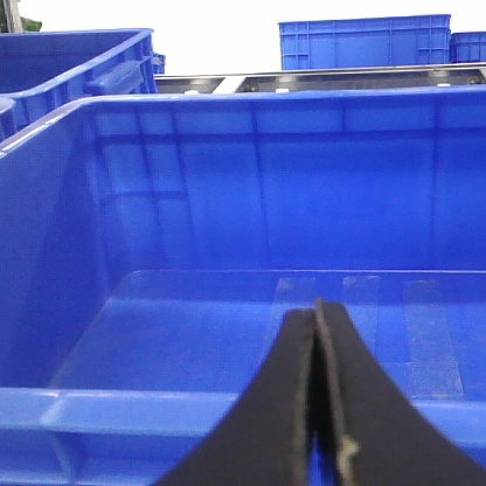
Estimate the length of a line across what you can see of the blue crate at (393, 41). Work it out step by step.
True size ≈ 41.8 cm
Opposite edges: (281, 46), (448, 38)
Size in pixels = √((448 - 281)² + (46 - 38)²) = 167 px
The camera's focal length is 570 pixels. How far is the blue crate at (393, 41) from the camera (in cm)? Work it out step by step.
Distance from the camera = focal length · true size / size in pixels = 570 · 41.8 / 167 = 142.7 cm
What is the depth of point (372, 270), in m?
0.496
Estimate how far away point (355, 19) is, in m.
1.442
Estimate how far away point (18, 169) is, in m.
0.367
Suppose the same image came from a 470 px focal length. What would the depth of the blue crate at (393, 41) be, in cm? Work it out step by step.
Distance from the camera = focal length · true size / size in pixels = 470 · 41.8 / 167 = 117.6 cm
